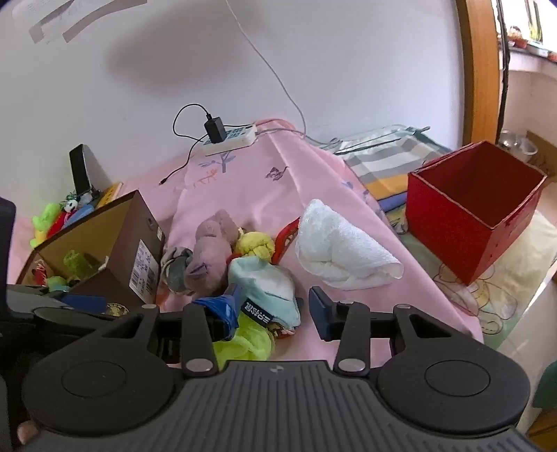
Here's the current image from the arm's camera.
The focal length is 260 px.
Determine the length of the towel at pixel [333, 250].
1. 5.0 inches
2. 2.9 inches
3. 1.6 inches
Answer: 1. 5.0 inches
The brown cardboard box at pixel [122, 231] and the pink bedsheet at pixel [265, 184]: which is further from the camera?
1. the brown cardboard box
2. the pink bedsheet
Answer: 2. the pink bedsheet
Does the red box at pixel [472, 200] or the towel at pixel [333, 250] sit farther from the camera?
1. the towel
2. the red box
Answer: 2. the red box
